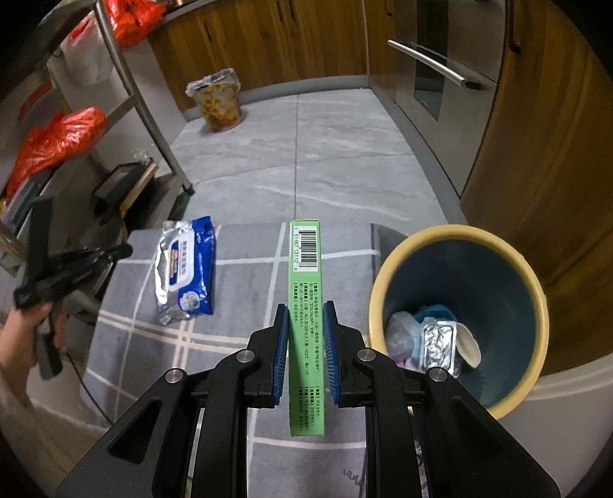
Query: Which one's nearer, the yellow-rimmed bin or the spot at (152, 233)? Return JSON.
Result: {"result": "yellow-rimmed bin"}
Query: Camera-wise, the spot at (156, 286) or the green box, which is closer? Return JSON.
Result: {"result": "green box"}
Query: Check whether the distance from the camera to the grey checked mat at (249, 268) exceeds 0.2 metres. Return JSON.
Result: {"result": true}
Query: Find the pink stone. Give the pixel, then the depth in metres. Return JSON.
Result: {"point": null, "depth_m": null}
